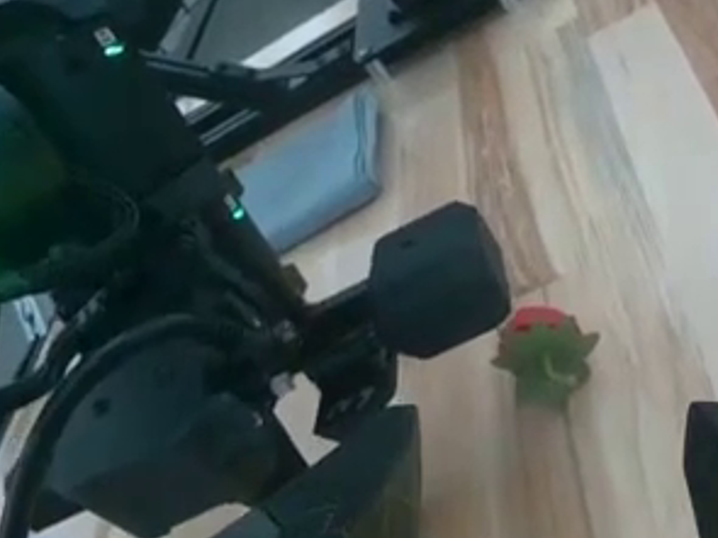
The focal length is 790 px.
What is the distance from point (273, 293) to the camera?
0.259 meters

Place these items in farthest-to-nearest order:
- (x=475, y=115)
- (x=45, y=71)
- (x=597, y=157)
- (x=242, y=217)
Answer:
(x=475, y=115) > (x=597, y=157) > (x=242, y=217) > (x=45, y=71)

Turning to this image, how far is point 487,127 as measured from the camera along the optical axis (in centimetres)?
46.0

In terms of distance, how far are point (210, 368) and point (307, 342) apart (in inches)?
2.15

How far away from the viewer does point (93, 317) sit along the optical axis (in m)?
0.247

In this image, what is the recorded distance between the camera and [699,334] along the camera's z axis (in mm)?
278

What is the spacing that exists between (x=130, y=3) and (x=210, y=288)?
8.7 cm

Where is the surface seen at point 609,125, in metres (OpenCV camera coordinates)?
(0.128, -0.073, 0.393)

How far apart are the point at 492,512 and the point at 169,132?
6.73 inches

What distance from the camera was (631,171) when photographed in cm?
36.0

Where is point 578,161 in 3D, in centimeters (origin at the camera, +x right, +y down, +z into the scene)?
(11.1, -5.4, 38.9)

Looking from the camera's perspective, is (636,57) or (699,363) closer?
(699,363)

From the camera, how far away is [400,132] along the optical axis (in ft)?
1.698

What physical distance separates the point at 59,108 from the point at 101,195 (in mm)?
25

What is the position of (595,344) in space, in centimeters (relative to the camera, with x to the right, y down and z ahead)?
(9.1, 2.9, 29.3)

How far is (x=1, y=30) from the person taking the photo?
0.710 ft

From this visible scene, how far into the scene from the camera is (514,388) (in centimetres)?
31.7

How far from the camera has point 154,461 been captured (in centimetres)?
21.0

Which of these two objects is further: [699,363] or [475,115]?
[475,115]

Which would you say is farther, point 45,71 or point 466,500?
point 466,500

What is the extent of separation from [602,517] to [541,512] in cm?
2.4

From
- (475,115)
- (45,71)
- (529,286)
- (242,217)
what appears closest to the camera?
(45,71)

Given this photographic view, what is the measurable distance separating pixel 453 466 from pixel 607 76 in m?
0.236
